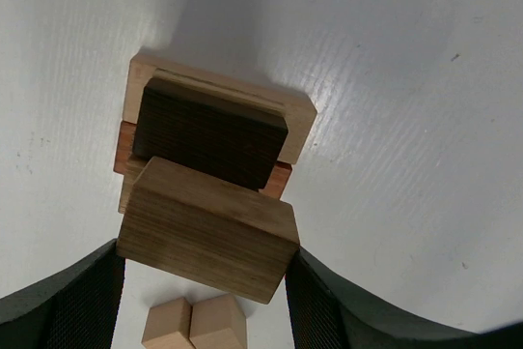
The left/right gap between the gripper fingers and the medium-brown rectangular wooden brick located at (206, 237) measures 2 mm to the right.
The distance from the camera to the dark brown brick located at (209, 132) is 151 mm.
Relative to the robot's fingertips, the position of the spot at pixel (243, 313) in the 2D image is lower.
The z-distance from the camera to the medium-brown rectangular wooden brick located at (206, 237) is 129 mm.
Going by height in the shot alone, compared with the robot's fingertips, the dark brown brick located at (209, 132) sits higher.
